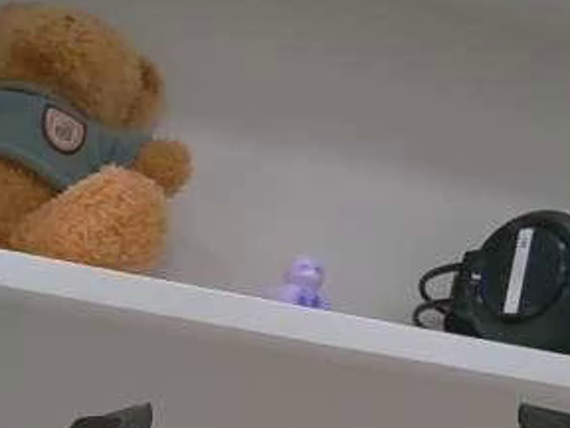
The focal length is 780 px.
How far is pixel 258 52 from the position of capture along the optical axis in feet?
2.25

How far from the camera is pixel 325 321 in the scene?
1.357 ft

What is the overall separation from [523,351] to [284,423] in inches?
10.16

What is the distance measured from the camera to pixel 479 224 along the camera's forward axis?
2.296ft

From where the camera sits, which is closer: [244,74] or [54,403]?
[54,403]

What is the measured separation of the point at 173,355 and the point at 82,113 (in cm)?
20.3

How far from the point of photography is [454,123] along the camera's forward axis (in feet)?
2.34

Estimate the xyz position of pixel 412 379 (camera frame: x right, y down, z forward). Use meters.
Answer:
(0.110, 0.143, 0.658)

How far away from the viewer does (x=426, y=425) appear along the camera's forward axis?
2.146 ft

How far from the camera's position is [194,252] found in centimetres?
64.3

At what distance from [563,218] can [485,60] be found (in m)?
0.27

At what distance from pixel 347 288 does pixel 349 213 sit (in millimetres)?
66

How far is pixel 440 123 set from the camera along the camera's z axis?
2.327ft

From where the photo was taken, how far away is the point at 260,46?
0.69 meters

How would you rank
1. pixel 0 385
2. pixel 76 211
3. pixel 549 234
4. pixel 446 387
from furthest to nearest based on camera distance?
pixel 446 387
pixel 0 385
pixel 549 234
pixel 76 211

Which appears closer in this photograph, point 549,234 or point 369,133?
point 549,234

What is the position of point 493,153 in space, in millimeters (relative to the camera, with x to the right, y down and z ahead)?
(194, -55, 715)

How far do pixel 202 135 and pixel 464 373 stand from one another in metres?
0.33

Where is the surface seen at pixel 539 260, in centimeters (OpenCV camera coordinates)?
(16.4, 3.0, 49.3)

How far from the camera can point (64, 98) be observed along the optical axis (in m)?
0.55

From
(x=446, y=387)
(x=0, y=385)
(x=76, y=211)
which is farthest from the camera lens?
(x=446, y=387)

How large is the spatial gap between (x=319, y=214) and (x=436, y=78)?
173 millimetres

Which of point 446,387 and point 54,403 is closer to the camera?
point 54,403
